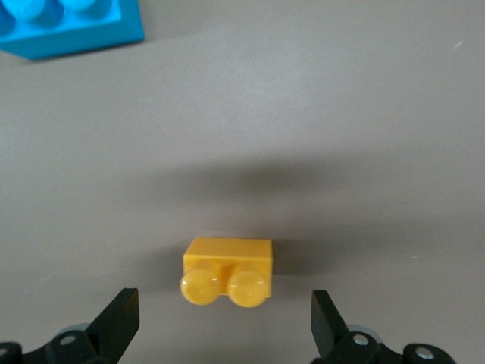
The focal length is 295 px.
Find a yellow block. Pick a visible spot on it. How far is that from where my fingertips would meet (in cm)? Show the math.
Where the fingertips would meet: pixel (226, 296), depth ≈ 16.4 cm
Yellow block: pixel (226, 272), depth ≈ 20.4 cm
Forward = object depth − fingertip depth = 20.4 − 16.4 = 4.0 cm
Right of the fingertips ≈ -0.2 cm
Down from the fingertips ≈ -0.2 cm
Total distance = √(forward² + right² + down²) = √(4.0² + (-0.2)² + (-0.2)²) = 4.0 cm
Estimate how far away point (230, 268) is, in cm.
20.4
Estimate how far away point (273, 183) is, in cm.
22.9
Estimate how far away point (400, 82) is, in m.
0.212
